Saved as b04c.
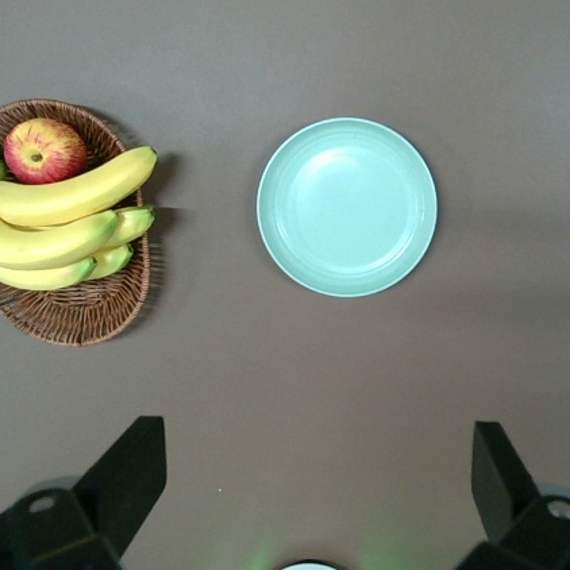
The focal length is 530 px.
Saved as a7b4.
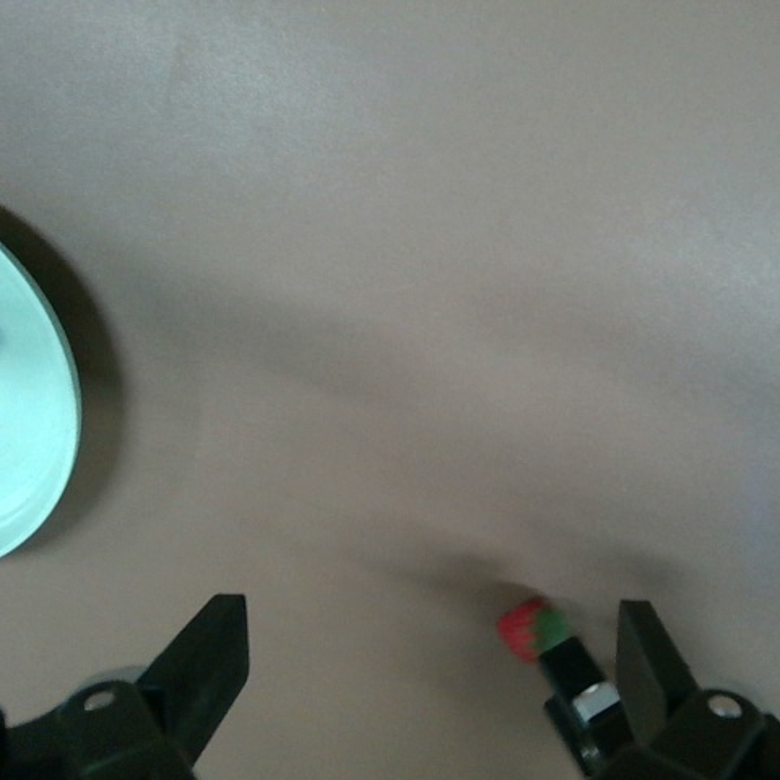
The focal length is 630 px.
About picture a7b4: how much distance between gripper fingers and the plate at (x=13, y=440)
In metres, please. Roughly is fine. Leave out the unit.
0.26

